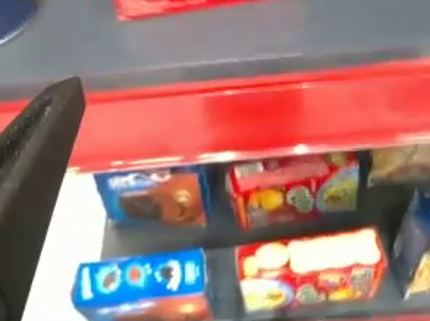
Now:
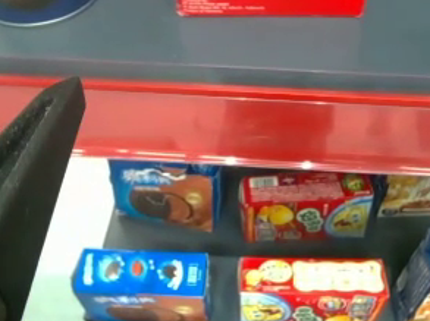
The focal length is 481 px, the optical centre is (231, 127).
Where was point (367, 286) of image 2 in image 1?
[363, 258]
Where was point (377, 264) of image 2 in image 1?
[371, 232]
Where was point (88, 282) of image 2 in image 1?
[88, 295]
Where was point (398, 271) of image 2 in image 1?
[393, 236]
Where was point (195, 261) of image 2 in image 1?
[191, 258]
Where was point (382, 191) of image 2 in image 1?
[367, 160]
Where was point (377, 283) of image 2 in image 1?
[373, 253]
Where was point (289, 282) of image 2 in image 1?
[287, 264]
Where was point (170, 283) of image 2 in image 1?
[169, 284]
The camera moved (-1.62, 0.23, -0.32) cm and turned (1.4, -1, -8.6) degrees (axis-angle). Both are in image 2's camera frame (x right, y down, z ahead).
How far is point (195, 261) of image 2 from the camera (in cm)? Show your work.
In image 1: (191, 258)
Lens distortion: small
With the camera's turn undone = (191, 258) rotated by (-1.4, 1, 8.6) degrees = (179, 264)
Parallax in x = 179 − 195 = -16 px
Pixels from centre = 179 − 231 = -52 px
Depth = (focal length × move right − pixels from centre × move ahead) / parallax = (481 × (-1.62) − (-52) × (-0.32)) / (-16) = (-779.22 − 16.64) / (-16) = -795.86 / (-16) = 49.7 cm
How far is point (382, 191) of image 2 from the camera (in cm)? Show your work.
In image 1: (367, 160)
Lens distortion: small
With the camera's turn undone = (367, 160) rotated by (-1.4, 1, 8.6) degrees = (369, 193)
Parallax in x = 369 − 382 = -13 px
Pixels from centre = 369 − 231 = 138 px
Depth = (focal length × move right − pixels from centre × move ahead) / parallax = (481 × (-1.62) − 138 × (-0.32)) / (-13) = (-779.22 − (-44.16)) / (-13) = -735.06 / (-13) = 56.5 cm
